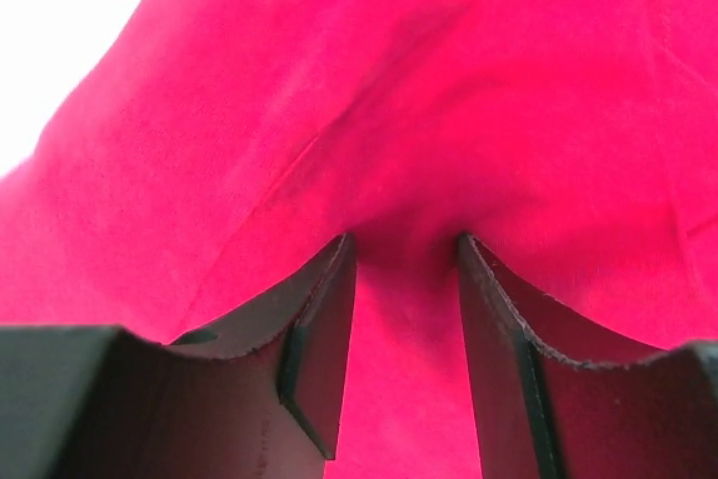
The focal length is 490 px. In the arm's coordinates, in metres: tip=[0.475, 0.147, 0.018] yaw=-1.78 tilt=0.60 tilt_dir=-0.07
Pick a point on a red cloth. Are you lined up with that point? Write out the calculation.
Red cloth: pixel (408, 63)
Going straight down, the gripper lands at: (404, 245)
Error right in the image: about 0.002 m
Error up in the image: about 0.054 m
Image right, in the arm's axes = (cos(yaw), sin(yaw)) = (cos(-1.78), sin(-1.78)) = (-0.208, -0.978)
Image up, in the arm's axes = (-sin(yaw), cos(yaw)) = (0.978, -0.208)
Move = error right * image right + error up * image up = 0.002 * (-0.208, -0.978) + 0.054 * (0.978, -0.208) = (0.052, -0.013) m
Target = tip + move = (0.475, 0.147) + (0.052, -0.013) = (0.527, 0.134) m
Distance to move = sqrt(0.052^2 + (-0.013)^2) = 0.054 m
Lined up (within 0.02 m)? 0.054 >= 0.02, so no
